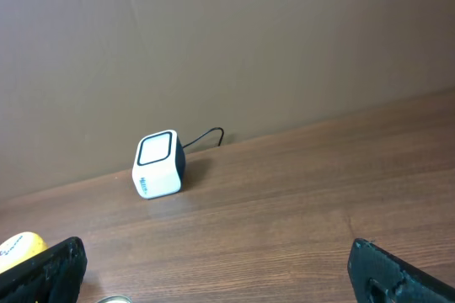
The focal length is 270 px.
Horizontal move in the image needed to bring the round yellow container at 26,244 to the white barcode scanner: right.
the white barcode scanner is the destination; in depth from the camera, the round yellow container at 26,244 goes farther
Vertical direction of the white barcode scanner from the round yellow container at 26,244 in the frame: up
